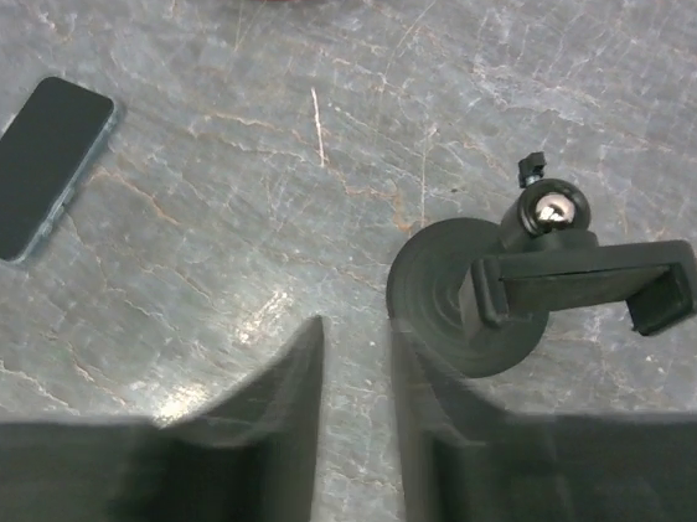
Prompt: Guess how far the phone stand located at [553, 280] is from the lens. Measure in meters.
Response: ~0.153 m.

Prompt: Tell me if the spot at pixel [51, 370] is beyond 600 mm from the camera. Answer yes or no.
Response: No.

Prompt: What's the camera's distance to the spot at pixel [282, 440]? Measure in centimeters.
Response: ~7.0 cm.

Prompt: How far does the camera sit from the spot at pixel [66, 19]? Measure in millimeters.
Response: ~416 mm.

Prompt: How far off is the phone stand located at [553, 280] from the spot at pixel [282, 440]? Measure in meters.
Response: ~0.114 m.

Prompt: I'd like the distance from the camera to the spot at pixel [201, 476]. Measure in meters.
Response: ~0.045 m.

